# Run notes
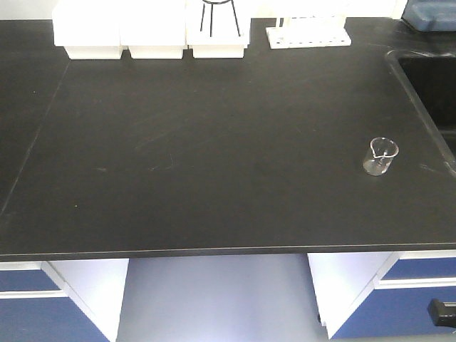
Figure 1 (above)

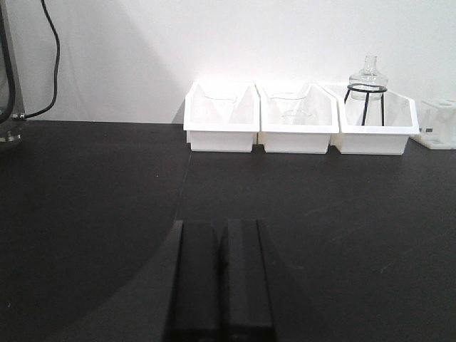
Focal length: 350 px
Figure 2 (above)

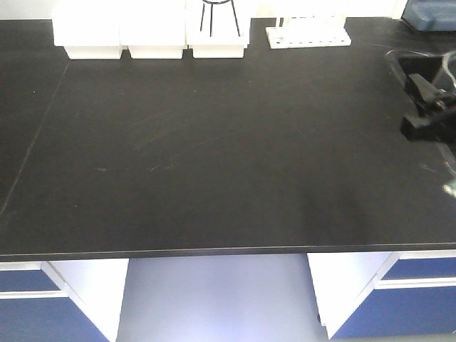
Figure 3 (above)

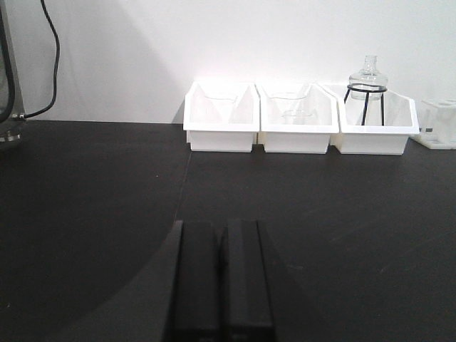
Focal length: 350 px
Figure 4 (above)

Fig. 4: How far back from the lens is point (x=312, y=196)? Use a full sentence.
In camera coordinates, point (x=312, y=196) has a depth of 22.3 in.
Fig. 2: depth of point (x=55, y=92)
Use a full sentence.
The distance between the camera and point (x=55, y=92) comes out to 33.1 in.
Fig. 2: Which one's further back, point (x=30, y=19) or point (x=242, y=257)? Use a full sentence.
Of point (x=30, y=19) and point (x=242, y=257), the more remote from the camera is point (x=30, y=19).
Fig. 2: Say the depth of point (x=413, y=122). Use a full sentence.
Seen from the camera, point (x=413, y=122) lies at a depth of 28.2 in.
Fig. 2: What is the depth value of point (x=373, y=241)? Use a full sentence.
From the look of it, point (x=373, y=241) is 18.0 in from the camera.
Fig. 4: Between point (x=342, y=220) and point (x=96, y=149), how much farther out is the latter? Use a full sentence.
The distance from the camera to point (x=96, y=149) exceeds that to point (x=342, y=220) by 9.5 in.
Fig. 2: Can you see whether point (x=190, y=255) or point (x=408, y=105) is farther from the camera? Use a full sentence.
Checking point (x=190, y=255) against point (x=408, y=105), the farther from the camera turns out to be point (x=408, y=105).
